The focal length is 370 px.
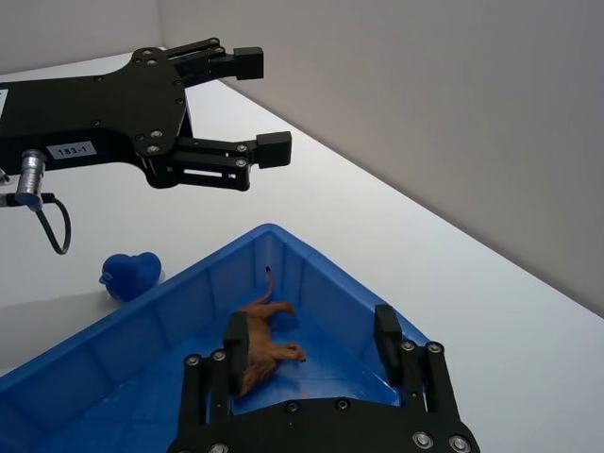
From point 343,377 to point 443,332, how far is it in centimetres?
11.0

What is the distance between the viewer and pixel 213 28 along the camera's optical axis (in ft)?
2.20

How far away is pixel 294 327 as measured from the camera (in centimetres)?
33.3

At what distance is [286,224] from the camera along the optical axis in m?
0.44

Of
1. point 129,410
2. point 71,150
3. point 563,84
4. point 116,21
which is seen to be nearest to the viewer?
point 71,150

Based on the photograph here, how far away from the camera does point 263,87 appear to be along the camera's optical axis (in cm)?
63.7

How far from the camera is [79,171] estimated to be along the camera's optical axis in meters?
0.48

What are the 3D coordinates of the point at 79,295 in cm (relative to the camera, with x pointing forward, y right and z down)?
(35.2, -21.0, 6.6)

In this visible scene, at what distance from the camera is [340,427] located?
10.4cm

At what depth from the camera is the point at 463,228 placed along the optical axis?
0.46 meters

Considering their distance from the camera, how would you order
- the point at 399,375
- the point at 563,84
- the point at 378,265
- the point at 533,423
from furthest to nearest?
the point at 378,265 → the point at 563,84 → the point at 533,423 → the point at 399,375

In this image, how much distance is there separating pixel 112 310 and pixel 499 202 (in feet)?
1.36

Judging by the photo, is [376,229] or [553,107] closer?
[553,107]

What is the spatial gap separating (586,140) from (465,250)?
6.24 inches

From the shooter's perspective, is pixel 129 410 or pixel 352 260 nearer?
pixel 129 410

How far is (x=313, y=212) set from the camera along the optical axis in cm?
45.9

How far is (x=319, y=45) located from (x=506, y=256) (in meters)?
0.36

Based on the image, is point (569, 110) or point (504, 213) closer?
point (569, 110)

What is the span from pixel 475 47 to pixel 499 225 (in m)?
0.19

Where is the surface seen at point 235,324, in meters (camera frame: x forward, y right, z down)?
(0.163, -0.029, 0.043)

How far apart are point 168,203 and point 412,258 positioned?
0.970ft

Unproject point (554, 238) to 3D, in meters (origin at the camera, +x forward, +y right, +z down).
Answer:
(0.382, 0.264, 0.012)

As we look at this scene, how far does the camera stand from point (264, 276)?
0.36m
